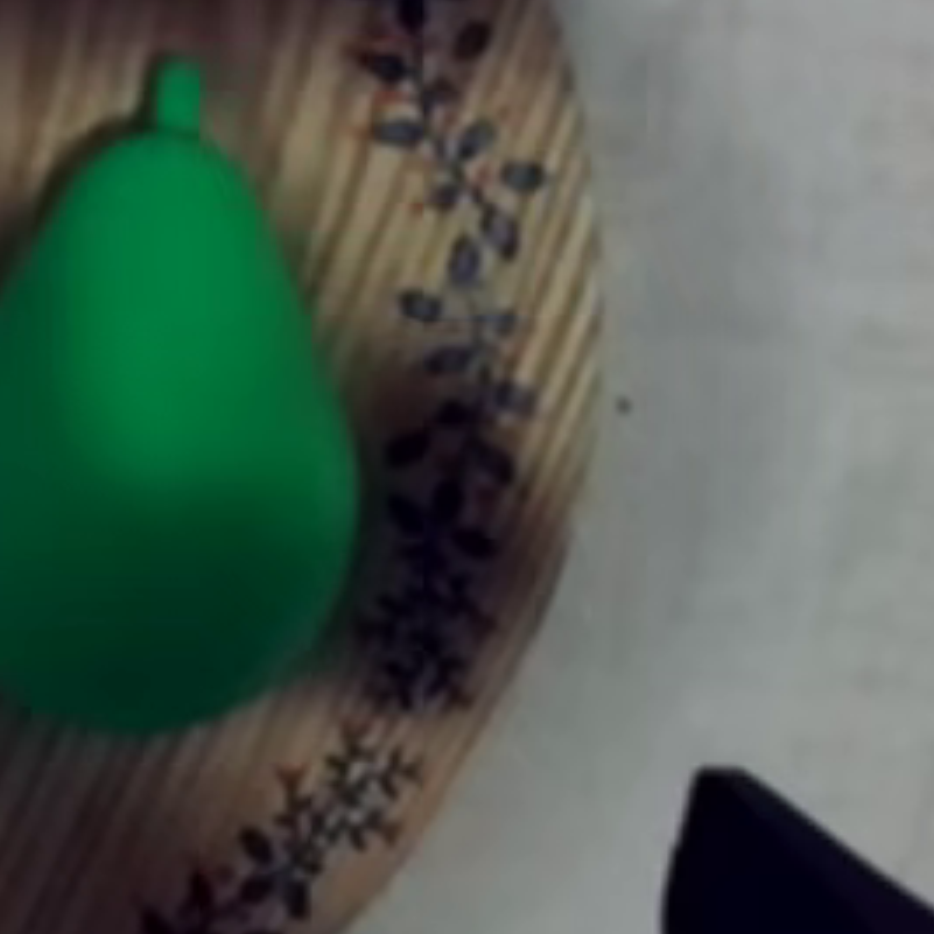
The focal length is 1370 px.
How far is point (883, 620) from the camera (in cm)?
24.5
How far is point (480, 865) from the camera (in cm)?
24.6
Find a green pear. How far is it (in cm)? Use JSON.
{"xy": [138, 477], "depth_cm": 16.3}
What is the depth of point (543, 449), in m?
0.214
